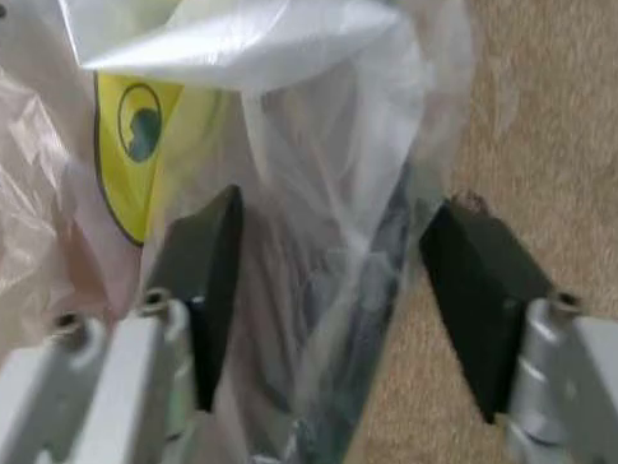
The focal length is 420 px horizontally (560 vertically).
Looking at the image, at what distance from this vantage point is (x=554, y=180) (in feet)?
1.126

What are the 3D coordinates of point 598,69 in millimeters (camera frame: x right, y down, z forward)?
(236, -100, 346)

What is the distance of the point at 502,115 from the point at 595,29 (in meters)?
0.089

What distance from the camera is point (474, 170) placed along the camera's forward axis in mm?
358

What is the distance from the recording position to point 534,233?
34.2 cm

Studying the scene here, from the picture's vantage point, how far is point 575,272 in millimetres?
332

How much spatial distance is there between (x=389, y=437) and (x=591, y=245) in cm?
21.0

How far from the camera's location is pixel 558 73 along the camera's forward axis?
35.3cm

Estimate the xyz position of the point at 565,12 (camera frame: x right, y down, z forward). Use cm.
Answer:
(21.7, -14.0, 35.7)

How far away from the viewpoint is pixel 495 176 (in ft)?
1.160

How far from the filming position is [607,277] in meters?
0.327

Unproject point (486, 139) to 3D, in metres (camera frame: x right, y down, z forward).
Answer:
(0.150, -0.059, 0.359)

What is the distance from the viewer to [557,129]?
0.348 meters

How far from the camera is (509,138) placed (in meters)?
0.355
